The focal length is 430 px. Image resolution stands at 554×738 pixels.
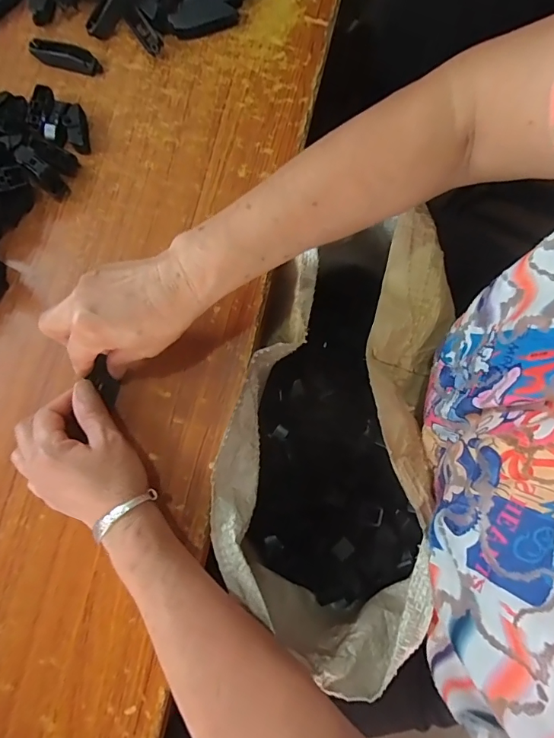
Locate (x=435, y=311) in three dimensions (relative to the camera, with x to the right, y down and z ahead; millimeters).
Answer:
(152, -55, 415)

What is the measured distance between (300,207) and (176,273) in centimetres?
9.9

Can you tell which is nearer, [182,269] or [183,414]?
[182,269]

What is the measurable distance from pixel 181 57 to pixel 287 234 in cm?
30.3

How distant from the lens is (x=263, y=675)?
27.3 centimetres

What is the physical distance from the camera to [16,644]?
363mm

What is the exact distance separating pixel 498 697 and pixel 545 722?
2.3 cm

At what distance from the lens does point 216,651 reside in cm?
27.6

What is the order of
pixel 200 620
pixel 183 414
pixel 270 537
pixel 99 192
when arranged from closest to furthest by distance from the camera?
pixel 200 620 → pixel 183 414 → pixel 99 192 → pixel 270 537

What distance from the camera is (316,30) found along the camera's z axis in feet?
1.50

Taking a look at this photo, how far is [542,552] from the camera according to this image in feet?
0.71

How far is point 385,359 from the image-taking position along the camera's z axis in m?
0.41

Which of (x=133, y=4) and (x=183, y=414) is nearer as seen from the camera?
(x=183, y=414)

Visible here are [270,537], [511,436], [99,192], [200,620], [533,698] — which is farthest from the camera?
[270,537]

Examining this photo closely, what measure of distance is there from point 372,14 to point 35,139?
16.88 inches

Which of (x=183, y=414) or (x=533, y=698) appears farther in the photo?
(x=183, y=414)

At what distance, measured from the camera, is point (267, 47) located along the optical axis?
45.2 cm

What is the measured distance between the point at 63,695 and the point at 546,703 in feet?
1.17

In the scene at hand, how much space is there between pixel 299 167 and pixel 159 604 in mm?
317

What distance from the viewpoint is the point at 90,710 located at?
1.152 feet

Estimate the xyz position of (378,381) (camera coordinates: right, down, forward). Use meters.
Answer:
(0.092, 0.011, 0.391)

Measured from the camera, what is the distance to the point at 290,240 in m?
0.31

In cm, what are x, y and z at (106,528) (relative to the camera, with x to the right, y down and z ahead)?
(-12.5, 11.7, 31.7)
